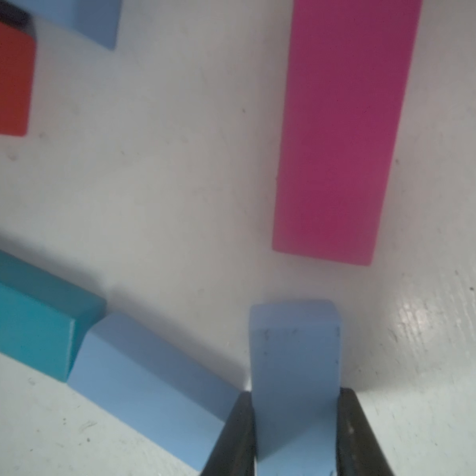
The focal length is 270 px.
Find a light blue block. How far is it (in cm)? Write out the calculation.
Position in the image: (294, 329)
Opposite edges: (252, 388), (339, 388)
Size in the image = 339 - 252 = 87 px
Physical size ≈ 2.5 cm
Distance from the camera = focal length × physical size / size in the image = 270 × 2.5 / 87 = 7.8 cm
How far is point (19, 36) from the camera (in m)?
0.078
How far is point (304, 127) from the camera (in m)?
0.068
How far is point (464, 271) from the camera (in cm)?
8.1
